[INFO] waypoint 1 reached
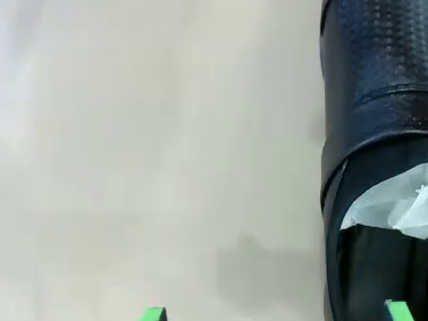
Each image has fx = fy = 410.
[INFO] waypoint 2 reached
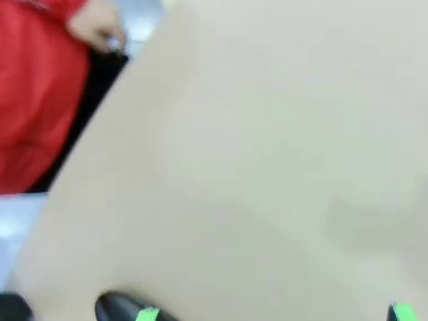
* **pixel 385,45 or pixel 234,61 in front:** Pixel 385,45
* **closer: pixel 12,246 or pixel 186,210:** Pixel 186,210
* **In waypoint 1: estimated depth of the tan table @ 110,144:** 287 millimetres
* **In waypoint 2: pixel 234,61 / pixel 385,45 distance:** 153 millimetres
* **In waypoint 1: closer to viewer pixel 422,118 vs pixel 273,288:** Pixel 422,118
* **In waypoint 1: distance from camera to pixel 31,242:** 315 millimetres
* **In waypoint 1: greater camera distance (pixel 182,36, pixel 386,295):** Pixel 182,36
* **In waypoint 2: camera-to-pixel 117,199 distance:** 476 millimetres
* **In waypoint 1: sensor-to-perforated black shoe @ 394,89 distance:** 160 millimetres
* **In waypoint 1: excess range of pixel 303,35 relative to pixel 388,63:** 77 millimetres
